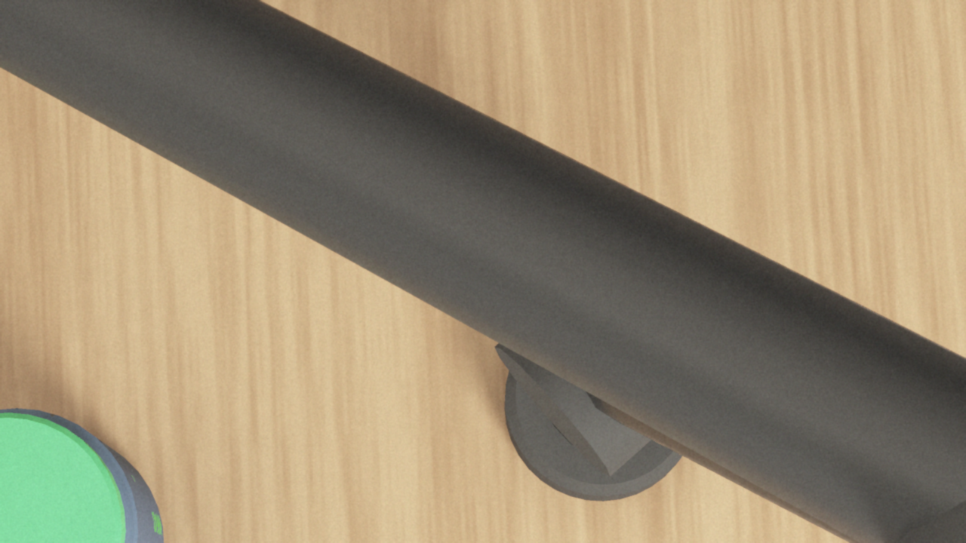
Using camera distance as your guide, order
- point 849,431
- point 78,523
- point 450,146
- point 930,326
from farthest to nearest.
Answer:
point 930,326 → point 78,523 → point 450,146 → point 849,431

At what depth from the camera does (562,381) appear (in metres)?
0.897

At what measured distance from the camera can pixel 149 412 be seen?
1100 millimetres

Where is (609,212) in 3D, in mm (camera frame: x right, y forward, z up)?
(27, 595, 13)

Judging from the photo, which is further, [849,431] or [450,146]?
[450,146]

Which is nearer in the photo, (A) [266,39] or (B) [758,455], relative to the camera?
(B) [758,455]

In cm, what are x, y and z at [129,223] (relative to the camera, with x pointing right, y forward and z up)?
(-14.1, 111.1, 1.9)

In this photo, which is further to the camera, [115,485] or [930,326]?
[930,326]

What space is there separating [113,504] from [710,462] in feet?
0.962

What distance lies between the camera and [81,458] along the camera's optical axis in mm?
987

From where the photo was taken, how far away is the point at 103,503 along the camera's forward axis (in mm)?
985

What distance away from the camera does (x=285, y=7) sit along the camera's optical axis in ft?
3.691

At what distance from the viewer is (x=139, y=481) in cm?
105.4

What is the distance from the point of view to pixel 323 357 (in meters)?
1.103

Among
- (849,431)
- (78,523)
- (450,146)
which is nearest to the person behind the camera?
(849,431)

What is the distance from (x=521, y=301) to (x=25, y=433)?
0.430 m

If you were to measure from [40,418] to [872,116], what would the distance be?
0.357 metres

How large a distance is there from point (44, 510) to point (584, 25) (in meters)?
0.302

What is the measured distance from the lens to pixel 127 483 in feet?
3.299

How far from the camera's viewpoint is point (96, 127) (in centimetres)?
111.7

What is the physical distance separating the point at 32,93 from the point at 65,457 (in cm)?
19.4

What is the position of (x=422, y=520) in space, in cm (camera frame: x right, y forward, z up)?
(-2.4, 109.3, -9.8)

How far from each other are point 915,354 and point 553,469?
1.652 ft
